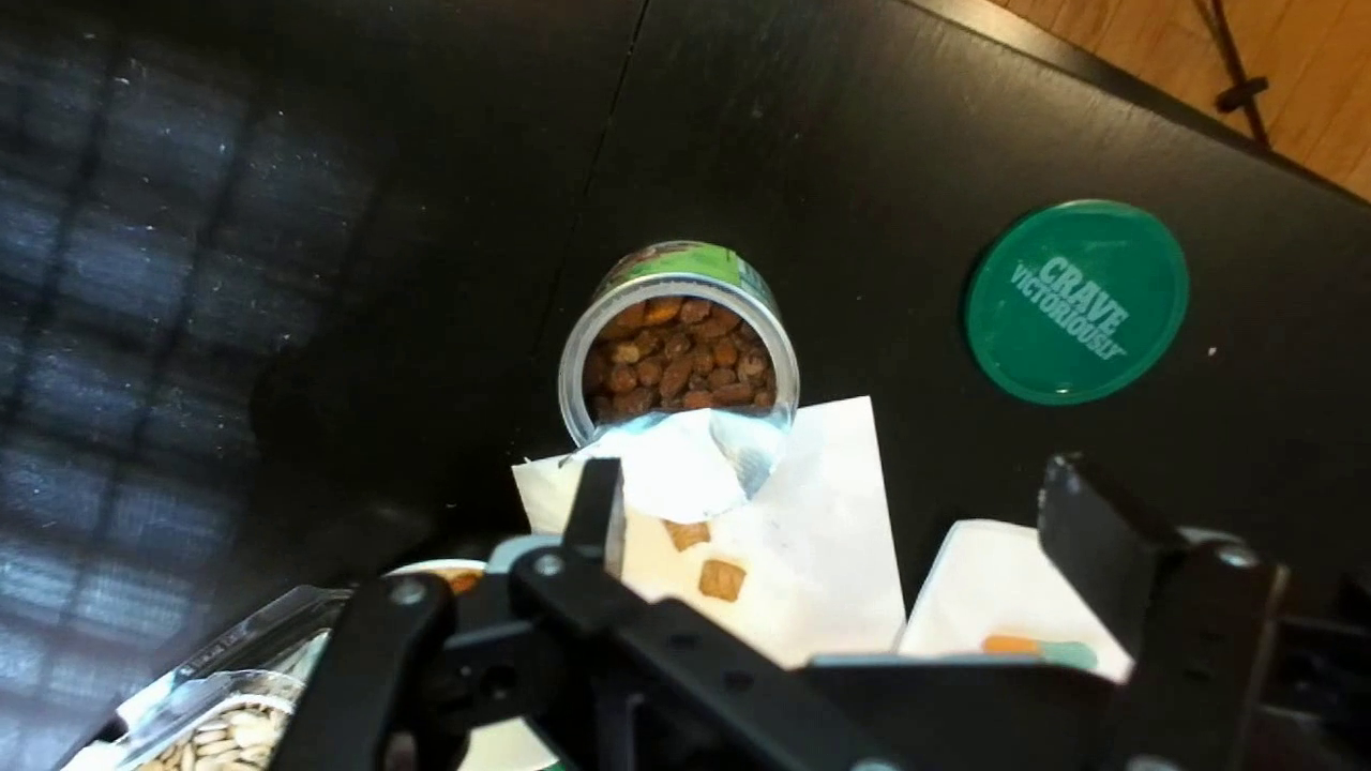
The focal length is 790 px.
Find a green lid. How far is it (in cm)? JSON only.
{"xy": [1076, 359], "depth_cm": 33.1}
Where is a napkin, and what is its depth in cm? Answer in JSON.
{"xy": [835, 583], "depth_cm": 38.1}
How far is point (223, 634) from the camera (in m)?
0.399
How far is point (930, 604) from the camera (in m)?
0.383
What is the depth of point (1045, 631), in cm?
38.8
